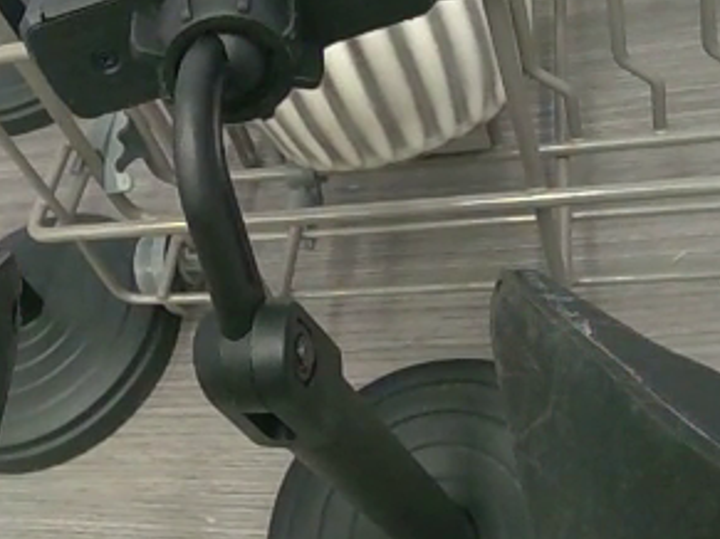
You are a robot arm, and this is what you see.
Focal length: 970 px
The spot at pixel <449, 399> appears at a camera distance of thirty centimetres.
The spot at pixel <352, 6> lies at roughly seventeen centimetres from the camera.
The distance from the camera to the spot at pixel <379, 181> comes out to thirty-seven centimetres.
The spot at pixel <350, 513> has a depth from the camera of twenty-nine centimetres.
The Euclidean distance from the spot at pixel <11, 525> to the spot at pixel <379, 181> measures eighteen centimetres.
